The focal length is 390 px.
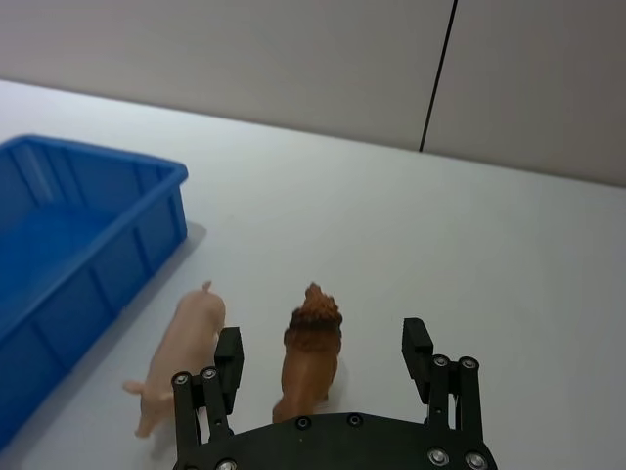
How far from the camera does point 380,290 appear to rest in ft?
1.083

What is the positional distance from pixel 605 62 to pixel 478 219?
21.8cm

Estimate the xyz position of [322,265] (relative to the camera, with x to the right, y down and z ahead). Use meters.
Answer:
(0.010, 0.027, 0.350)

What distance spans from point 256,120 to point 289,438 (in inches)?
20.73

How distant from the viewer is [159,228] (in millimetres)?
317

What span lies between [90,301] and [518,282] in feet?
1.140

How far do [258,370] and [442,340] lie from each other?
14.0cm

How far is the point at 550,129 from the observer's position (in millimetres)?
470

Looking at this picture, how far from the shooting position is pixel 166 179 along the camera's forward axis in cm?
31.3

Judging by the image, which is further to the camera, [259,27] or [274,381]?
[259,27]

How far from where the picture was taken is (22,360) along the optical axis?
215 mm

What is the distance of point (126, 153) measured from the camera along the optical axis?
34.4cm

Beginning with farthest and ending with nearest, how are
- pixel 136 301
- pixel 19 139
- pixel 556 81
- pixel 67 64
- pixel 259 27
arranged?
1. pixel 67 64
2. pixel 259 27
3. pixel 556 81
4. pixel 19 139
5. pixel 136 301

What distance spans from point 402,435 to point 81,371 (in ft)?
0.779

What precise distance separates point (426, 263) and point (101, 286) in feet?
0.883

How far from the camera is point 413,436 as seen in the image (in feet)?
0.343

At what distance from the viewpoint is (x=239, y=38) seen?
50.8 cm

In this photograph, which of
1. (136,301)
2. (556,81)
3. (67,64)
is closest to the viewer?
(136,301)

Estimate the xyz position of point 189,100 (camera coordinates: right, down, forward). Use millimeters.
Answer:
(-186, -207, 586)

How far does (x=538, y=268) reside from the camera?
0.361 m

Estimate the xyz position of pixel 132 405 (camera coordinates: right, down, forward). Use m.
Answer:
(-0.113, 0.108, 0.242)

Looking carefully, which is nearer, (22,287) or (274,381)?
(274,381)

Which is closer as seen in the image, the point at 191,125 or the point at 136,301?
the point at 136,301
